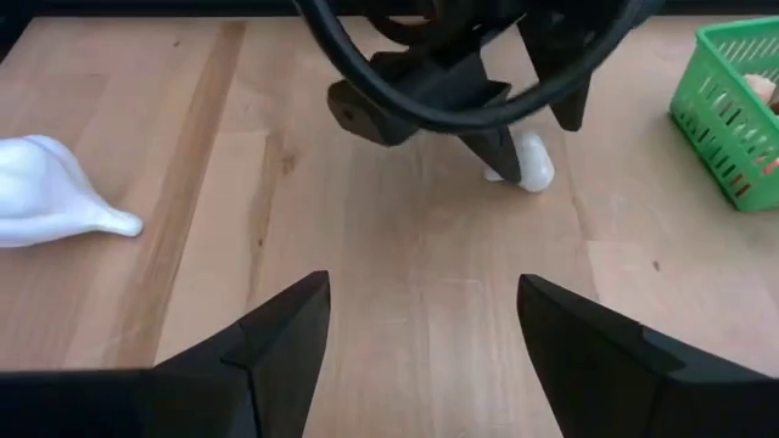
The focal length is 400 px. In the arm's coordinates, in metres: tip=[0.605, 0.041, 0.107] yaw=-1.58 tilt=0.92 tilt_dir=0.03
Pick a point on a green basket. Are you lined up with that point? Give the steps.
Green basket: at (728, 123)
Going straight down, the gripper lands at: (422, 368)
Error right in the picture ≈ 0.182 m
Error up in the picture ≈ 0.128 m
Picture right, in the arm's axes = (cos(yaw), sin(yaw)) = (cos(-1.58), sin(-1.58)) = (-0.009, -1.000)
Picture up, in the arm's axes = (-sin(yaw), cos(yaw)) = (1.000, -0.009)
Move = error right × picture right + error up × picture up = 0.182 × (-0.009, -1.000) + 0.128 × (1.000, -0.009) = (0.126, -0.183) m
New position = tip + move = (0.605, 0.041) + (0.126, -0.183) = (0.731, -0.142) m
Distance to move = √(0.126² + (-0.183)²) = 0.222 m
Lined up (within 0.02 m)? 0.222 ≥ 0.02, so no
